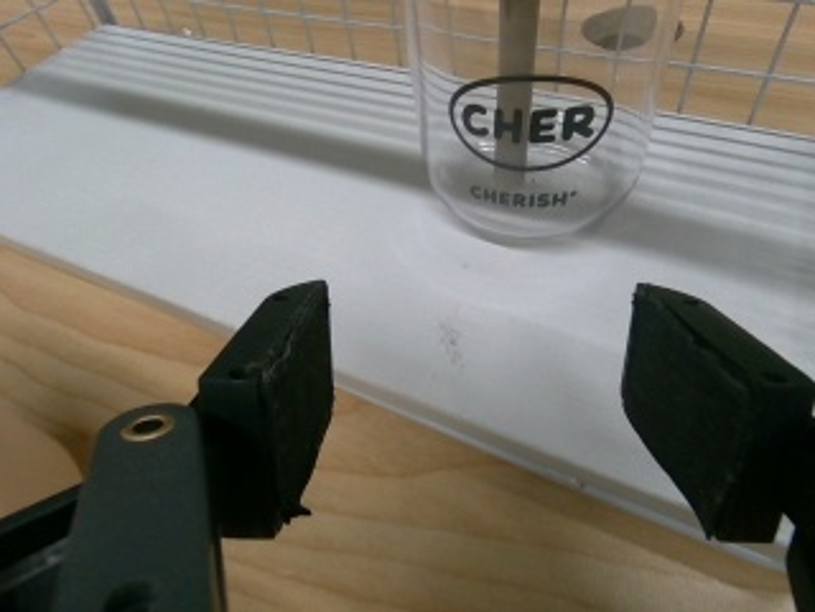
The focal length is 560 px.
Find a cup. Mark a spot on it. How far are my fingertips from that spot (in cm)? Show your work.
Where the fingertips would meet: at (478, 338), depth ≈ 11.2 cm
Cup: at (536, 70), depth ≈ 12.9 cm
Forward = object depth - fingertip depth = 12.9 - 11.2 = 1.7 cm
Right of the fingertips ≈ 1.5 cm
Down from the fingertips ≈ -6.2 cm
Distance = √(forward² + right² + down²) = √(1.7² + 1.5² + (-6.2)²) = 6.6 cm
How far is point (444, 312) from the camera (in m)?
0.166
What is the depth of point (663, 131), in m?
0.211
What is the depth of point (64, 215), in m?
0.216
